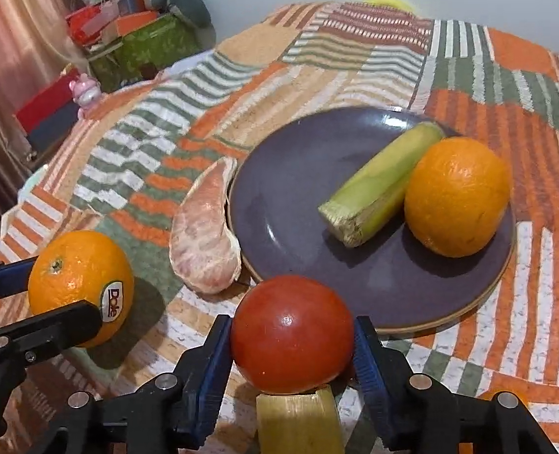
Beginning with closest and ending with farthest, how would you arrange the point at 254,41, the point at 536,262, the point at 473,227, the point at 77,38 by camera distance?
the point at 473,227, the point at 536,262, the point at 254,41, the point at 77,38

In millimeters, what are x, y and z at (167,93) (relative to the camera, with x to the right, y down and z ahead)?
(-136, -164, 327)

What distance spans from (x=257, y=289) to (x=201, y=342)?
0.233 feet

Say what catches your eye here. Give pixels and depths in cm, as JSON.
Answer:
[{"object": "tomato", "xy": [292, 333], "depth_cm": 9.4}, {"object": "plate", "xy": [299, 181], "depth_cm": 22.0}]

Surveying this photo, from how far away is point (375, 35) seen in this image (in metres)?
0.40

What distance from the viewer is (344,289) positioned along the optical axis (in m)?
0.16

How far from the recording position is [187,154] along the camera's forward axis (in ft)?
0.88

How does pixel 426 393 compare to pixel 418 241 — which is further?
pixel 418 241

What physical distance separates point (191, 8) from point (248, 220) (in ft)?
5.06

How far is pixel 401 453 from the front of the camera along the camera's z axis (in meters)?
0.10

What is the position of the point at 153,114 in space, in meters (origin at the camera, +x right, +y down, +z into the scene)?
(-0.144, -0.131, 0.312)

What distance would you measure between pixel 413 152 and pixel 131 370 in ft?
0.69

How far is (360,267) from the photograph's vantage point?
0.563 ft

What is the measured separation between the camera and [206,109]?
320 millimetres

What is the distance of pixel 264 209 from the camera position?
0.665ft

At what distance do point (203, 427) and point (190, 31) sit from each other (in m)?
1.76

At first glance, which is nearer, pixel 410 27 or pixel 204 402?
pixel 204 402

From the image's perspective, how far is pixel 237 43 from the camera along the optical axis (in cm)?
41.7
